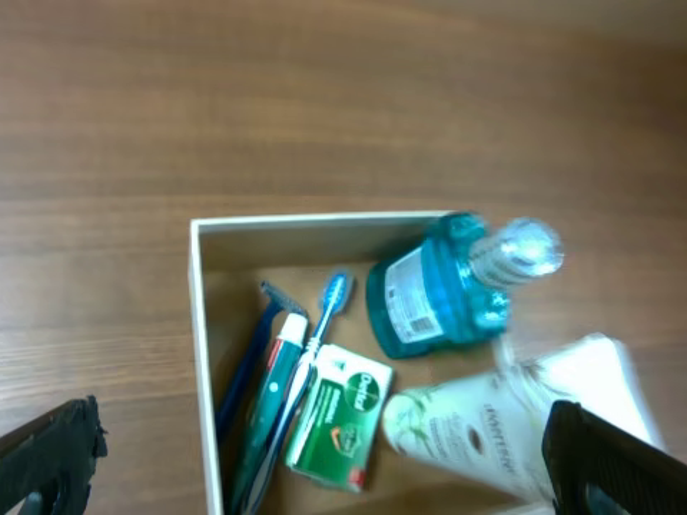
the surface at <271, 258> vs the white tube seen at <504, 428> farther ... The surface at <271, 258>.
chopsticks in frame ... No.
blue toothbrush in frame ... Yes.
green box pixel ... <338, 421>
